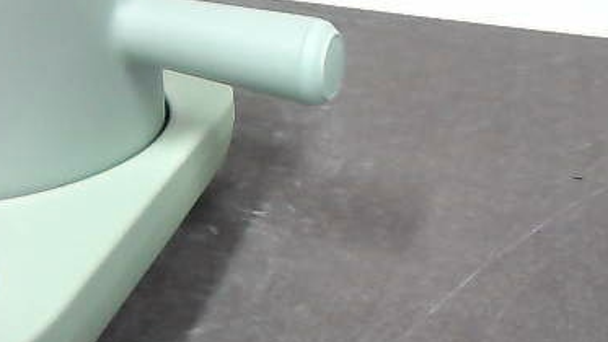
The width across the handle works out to 1.2 in.
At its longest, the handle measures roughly 3.4 in.
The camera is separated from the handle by 10.7 in.
